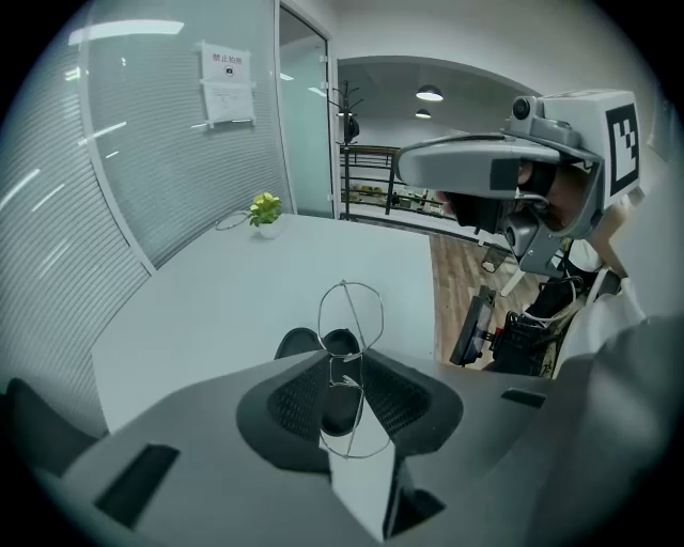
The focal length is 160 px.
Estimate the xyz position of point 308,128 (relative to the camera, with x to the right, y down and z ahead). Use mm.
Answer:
(-354, -1504, 1333)

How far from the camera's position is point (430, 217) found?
2210 mm

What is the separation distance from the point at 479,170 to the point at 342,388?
0.959ft

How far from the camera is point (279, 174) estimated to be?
3.373ft

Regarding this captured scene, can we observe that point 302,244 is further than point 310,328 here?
Yes

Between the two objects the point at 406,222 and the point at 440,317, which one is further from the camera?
the point at 406,222

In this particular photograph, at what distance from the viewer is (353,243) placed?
0.516 metres

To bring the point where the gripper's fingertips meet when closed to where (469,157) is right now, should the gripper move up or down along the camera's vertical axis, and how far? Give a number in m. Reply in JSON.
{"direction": "up", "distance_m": 0.115}

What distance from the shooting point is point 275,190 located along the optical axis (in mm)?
1039

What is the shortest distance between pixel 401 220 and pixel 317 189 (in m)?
1.196

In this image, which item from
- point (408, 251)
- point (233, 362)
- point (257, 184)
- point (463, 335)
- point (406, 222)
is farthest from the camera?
point (406, 222)

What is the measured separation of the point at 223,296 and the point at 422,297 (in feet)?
1.618

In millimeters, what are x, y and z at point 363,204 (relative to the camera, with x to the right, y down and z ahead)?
(331, -1049, 2356)

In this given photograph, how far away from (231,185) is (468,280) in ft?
6.867

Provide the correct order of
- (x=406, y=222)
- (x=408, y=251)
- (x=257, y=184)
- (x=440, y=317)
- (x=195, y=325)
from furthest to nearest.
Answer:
(x=406, y=222) > (x=440, y=317) > (x=257, y=184) > (x=408, y=251) > (x=195, y=325)

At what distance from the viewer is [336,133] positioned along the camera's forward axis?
59.82 inches

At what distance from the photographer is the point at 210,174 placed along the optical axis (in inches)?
22.80

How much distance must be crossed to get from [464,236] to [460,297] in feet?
3.823

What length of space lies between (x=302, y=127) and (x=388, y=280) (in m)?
1.847

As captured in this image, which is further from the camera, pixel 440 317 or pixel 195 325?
pixel 440 317

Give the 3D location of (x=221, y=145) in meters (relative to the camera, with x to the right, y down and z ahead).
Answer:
(-0.603, -0.637, 0.568)

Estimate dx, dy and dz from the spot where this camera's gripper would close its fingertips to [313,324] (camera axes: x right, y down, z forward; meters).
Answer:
(-0.065, 0.050, 0.201)

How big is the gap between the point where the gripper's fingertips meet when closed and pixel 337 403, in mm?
170

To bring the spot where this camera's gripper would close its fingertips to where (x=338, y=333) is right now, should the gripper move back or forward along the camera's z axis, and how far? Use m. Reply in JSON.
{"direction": "forward", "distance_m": 0.167}

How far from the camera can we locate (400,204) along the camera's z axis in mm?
2408

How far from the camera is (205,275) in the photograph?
16.50 inches

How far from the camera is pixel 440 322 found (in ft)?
3.620
